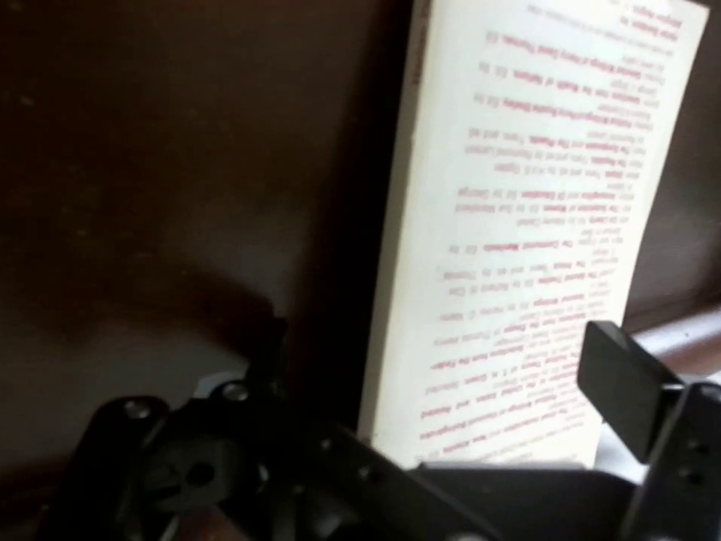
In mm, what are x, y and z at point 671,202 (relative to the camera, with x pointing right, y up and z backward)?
(143, 31, -263)

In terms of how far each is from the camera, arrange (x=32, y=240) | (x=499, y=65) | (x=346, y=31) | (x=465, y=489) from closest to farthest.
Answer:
(x=465, y=489) → (x=32, y=240) → (x=346, y=31) → (x=499, y=65)

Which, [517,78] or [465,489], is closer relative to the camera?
[465,489]

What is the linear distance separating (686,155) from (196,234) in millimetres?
221

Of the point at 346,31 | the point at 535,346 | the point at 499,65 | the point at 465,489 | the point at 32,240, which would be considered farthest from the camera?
the point at 535,346

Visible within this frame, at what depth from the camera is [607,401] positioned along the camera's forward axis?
0.491 feet

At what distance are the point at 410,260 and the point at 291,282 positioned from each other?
0.111 feet

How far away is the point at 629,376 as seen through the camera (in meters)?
0.139

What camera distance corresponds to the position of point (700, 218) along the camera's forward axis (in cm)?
29.0

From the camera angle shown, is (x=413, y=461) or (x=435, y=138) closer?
(x=435, y=138)

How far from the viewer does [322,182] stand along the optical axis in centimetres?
14.7

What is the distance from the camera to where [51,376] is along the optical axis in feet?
0.418

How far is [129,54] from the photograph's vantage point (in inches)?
4.21

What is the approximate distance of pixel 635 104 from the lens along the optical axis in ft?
0.637

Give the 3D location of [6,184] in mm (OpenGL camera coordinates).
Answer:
(-69, 17, -104)

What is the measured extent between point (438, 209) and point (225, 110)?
2.50 inches

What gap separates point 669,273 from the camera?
0.298 meters

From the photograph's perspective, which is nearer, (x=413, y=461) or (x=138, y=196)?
(x=138, y=196)

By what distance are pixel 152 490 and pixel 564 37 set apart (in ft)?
0.526

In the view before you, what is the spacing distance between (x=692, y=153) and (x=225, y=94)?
221mm

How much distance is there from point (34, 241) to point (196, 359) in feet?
0.176

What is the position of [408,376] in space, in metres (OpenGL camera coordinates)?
(0.014, -0.032, -0.166)

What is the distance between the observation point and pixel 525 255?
0.181 metres
